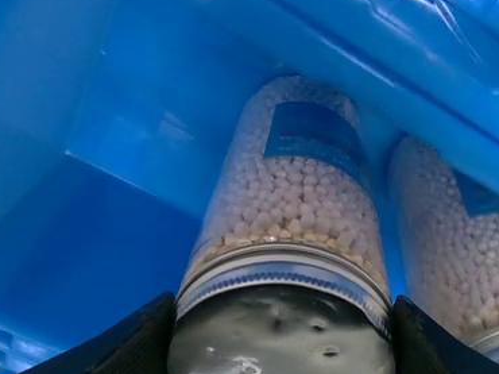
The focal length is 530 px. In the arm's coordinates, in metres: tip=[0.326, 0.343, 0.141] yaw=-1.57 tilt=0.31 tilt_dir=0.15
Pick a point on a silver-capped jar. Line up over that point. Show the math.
Silver-capped jar: at (285, 303)
Spot straight below the gripper: (285, 305)
Offset right in the picture ≈ 0.003 m
Offset up in the picture ≈ 0.026 m
Picture right, in the arm's axes = (cos(yaw), sin(yaw)) = (cos(-1.57), sin(-1.57)) = (0.001, -1.000)
Picture up, in the arm's axes = (-sin(yaw), cos(yaw)) = (1.000, 0.001)
Move = offset right × picture right + offset up × picture up = 0.003 × (0.001, -1.000) + 0.026 × (1.000, 0.001) = (0.026, -0.003) m
New position = tip + move = (0.326, 0.343) + (0.026, -0.003) = (0.352, 0.340) m
Distance to move = √(0.026² + (-0.003)²) = 0.026 m
Lined up to begin with (within 0.02 m)? 0.026 ≥ 0.02, so no
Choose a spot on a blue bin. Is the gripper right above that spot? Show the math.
Blue bin: at (99, 46)
Spot straight below the gripper: (285, 305)
Offset right in the picture ≈ -0.090 m
Offset up in the picture ≈ 0.043 m
Picture right, in the arm's axes = (cos(yaw), sin(yaw)) = (cos(-1.57), sin(-1.57)) = (0.001, -1.000)
Picture up, in the arm's axes = (-sin(yaw), cos(yaw)) = (1.000, 0.001)
Move = offset right × picture right + offset up × picture up = -0.090 × (0.001, -1.000) + 0.043 × (1.000, 0.001) = (0.043, 0.090) m
New position = tip + move = (0.326, 0.343) + (0.043, 0.090) = (0.369, 0.433) m
Distance to move = √(0.043² + 0.090²) = 0.100 m
Lined up (within 0.02 m)? 0.100 ≥ 0.02, so no
